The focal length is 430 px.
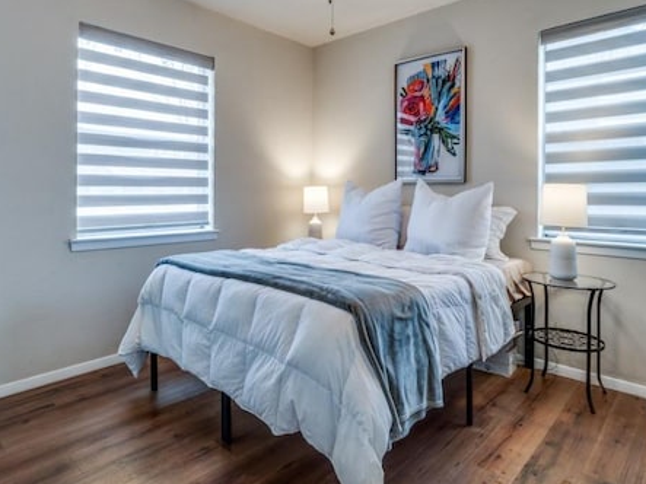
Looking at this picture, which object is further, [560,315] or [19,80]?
[560,315]

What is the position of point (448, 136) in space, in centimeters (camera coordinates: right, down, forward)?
(96, -84, 334)

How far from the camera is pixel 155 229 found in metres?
3.08

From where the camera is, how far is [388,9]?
330cm

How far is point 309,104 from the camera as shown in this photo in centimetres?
417

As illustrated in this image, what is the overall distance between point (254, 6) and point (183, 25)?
58 cm

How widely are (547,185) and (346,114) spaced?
1.97 metres

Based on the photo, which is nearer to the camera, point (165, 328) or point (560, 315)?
point (165, 328)

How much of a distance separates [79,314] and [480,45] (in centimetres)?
337

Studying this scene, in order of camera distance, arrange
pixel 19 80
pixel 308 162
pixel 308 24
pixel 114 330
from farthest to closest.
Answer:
pixel 308 162 → pixel 308 24 → pixel 114 330 → pixel 19 80

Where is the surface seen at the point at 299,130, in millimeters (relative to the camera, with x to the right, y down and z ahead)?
(-239, -1104, 4082)

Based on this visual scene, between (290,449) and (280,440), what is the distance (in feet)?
0.27

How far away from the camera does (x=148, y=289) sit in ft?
7.91

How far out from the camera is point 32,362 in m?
2.52

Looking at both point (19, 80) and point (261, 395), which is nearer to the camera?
point (261, 395)

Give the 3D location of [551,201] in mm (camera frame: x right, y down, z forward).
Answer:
(1310, -245, 2564)

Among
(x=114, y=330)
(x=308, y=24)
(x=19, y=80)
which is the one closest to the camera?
(x=19, y=80)

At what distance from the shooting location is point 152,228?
3.07m

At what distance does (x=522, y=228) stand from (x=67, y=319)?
310 cm

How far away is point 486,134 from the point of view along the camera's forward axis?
10.4 feet

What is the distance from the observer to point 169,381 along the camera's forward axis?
269 centimetres

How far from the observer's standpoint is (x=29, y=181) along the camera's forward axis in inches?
94.0

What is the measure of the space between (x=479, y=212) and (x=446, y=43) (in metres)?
1.44
